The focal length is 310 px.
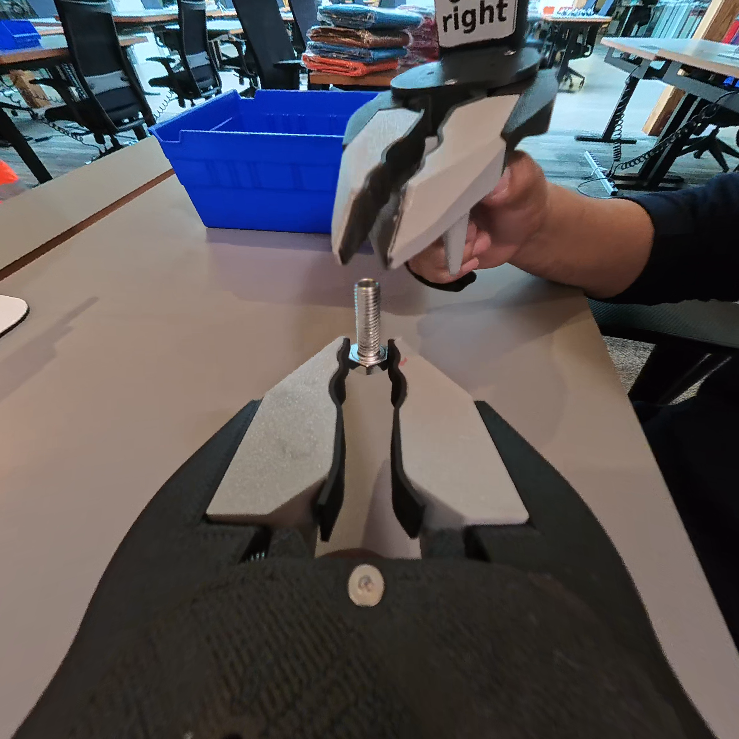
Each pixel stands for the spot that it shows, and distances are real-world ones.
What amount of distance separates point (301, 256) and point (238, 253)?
71 millimetres

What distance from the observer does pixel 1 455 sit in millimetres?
195

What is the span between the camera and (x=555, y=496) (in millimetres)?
68

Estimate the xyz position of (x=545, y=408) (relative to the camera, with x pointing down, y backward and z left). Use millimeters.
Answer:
(27, -217, -123)

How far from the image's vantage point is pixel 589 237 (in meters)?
0.26

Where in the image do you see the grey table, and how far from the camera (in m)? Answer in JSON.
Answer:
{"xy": [120, 360], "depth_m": 0.248}

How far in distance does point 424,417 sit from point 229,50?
6.37 meters

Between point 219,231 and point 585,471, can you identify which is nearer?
point 585,471

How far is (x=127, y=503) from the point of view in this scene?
0.580 ft

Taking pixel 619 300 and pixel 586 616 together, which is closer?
pixel 586 616

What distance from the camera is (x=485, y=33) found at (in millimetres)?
161

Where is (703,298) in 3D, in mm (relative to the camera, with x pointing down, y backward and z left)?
(-68, -299, -321)

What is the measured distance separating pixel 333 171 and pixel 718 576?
0.45 m

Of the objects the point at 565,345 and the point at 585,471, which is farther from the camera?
the point at 565,345

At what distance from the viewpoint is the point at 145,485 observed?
0.603ft

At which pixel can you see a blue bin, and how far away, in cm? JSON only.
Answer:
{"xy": [256, 176], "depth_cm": 32.7}

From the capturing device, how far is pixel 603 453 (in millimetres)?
195

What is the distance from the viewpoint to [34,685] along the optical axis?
13.0cm

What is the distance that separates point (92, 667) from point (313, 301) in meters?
0.27

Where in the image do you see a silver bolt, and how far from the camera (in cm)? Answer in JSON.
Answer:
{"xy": [367, 320], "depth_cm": 11.8}
